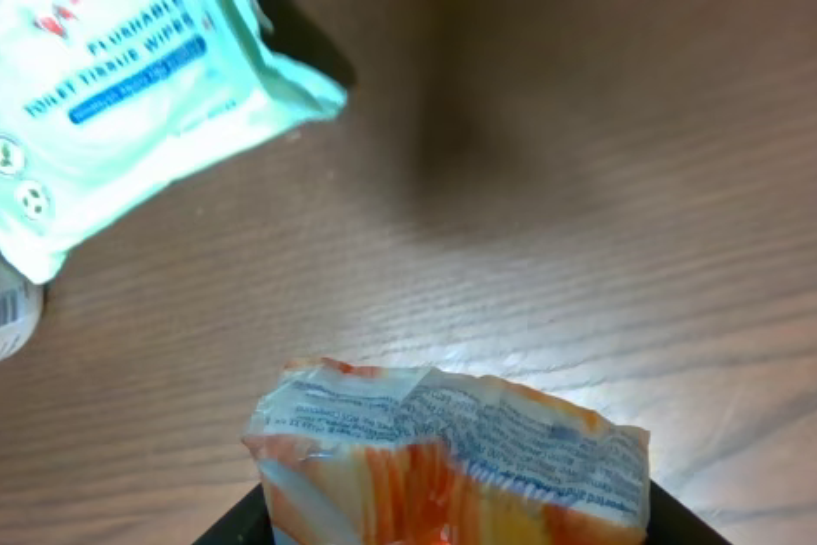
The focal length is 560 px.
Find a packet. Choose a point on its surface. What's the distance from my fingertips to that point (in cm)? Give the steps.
Where the fingertips would meet: pixel (437, 517), depth ≈ 9.5 cm
Packet: pixel (457, 486), depth ≈ 7.1 cm
Ahead = object depth - fingertip depth = 7.1 - 9.5 = -2.4 cm
Right of the fingertips ≈ 0.2 cm
Down from the fingertips ≈ -1.3 cm
Straight-line distance = sqrt(ahead^2 + right^2 + down^2) = sqrt((-2.4)^2 + 0.2^2 + (-1.3)^2) = 2.7 cm
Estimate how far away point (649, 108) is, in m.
0.178
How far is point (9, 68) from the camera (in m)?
0.161
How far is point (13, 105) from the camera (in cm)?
16.5
